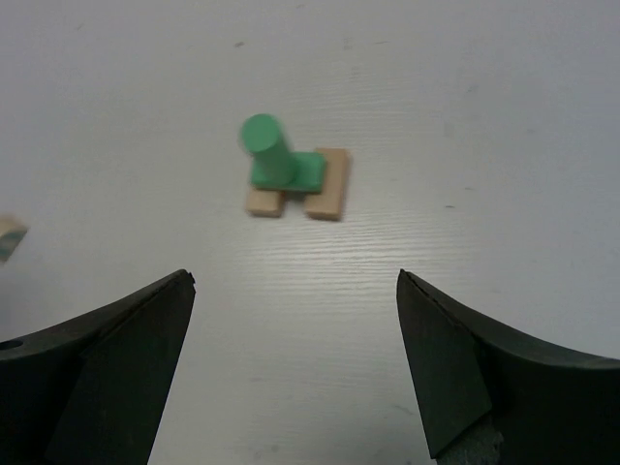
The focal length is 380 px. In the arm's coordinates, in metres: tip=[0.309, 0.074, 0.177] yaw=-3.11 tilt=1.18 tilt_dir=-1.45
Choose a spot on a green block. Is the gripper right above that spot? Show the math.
Green block: pixel (311, 162)
Going straight down, the gripper lands at: (344, 315)
Error right in the picture: about -0.021 m
Error up in the picture: about 0.120 m
Picture right, in the arm's axes = (cos(yaw), sin(yaw)) = (cos(-3.11), sin(-3.11)) = (-1.000, -0.032)
Picture up, in the arm's axes = (-sin(yaw), cos(yaw)) = (0.032, -1.000)
Move = error right * picture right + error up * picture up = -0.021 * (-1.000, -0.032) + 0.120 * (0.032, -1.000) = (0.025, -0.119) m
Goal = tip + move = (0.309, 0.074) + (0.025, -0.119) = (0.334, -0.045) m
Length of the move = sqrt(0.025^2 + (-0.119)^2) = 0.122 m
Lined up (within 0.02 m)? 0.122 >= 0.02, so no
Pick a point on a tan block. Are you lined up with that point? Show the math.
Tan block: pixel (325, 205)
Going straight down, the gripper lands at: (344, 315)
Error right in the picture: about -0.011 m
Error up in the picture: about 0.087 m
Picture right, in the arm's axes = (cos(yaw), sin(yaw)) = (cos(-3.11), sin(-3.11)) = (-1.000, -0.032)
Picture up, in the arm's axes = (-sin(yaw), cos(yaw)) = (0.032, -1.000)
Move = error right * picture right + error up * picture up = -0.011 * (-1.000, -0.032) + 0.087 * (0.032, -1.000) = (0.014, -0.087) m
Goal = tip + move = (0.309, 0.074) + (0.014, -0.087) = (0.323, -0.013) m
Length of the move = sqrt(0.014^2 + (-0.087)^2) = 0.088 m
Lined up (within 0.02 m)? 0.088 >= 0.02, so no
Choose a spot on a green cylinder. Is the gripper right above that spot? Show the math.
Green cylinder: pixel (263, 139)
Going straight down, the gripper lands at: (344, 315)
Error right in the picture: about -0.041 m
Error up in the picture: about 0.108 m
Picture right, in the arm's axes = (cos(yaw), sin(yaw)) = (cos(-3.11), sin(-3.11)) = (-1.000, -0.032)
Picture up, in the arm's axes = (-sin(yaw), cos(yaw)) = (0.032, -1.000)
Move = error right * picture right + error up * picture up = -0.041 * (-1.000, -0.032) + 0.108 * (0.032, -1.000) = (0.044, -0.107) m
Goal = tip + move = (0.309, 0.074) + (0.044, -0.107) = (0.353, -0.033) m
Length of the move = sqrt(0.044^2 + (-0.107)^2) = 0.116 m
Lined up (within 0.02 m)? 0.116 >= 0.02, so no
